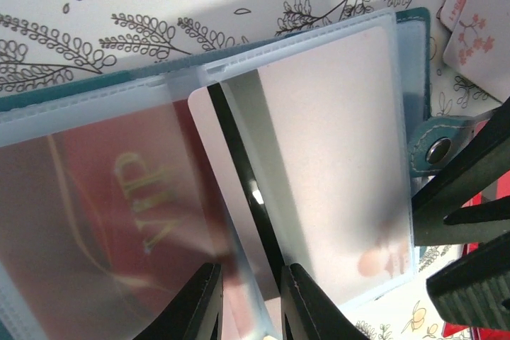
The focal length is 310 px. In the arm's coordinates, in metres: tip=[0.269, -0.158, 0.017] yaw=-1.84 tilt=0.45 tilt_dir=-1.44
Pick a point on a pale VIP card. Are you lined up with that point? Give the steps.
Pale VIP card: pixel (494, 51)
Spot straight below the gripper: (253, 279)
Error right in the picture ≈ 0.115 m
Error up in the picture ≈ 0.070 m
Picture right, in the arm's axes = (cos(yaw), sin(yaw)) = (cos(-1.84), sin(-1.84)) = (-0.266, -0.964)
Picture up, in the arm's axes = (-sin(yaw), cos(yaw)) = (0.964, -0.266)
Move = error right × picture right + error up × picture up = 0.115 × (-0.266, -0.964) + 0.070 × (0.964, -0.266) = (0.037, -0.129) m
Goal = tip + move = (0.269, -0.158) + (0.037, -0.129) = (0.306, -0.287) m
Distance to move = √(0.037² + (-0.129)²) = 0.134 m
Lined up (within 0.02 m)? 0.134 ≥ 0.02, so no
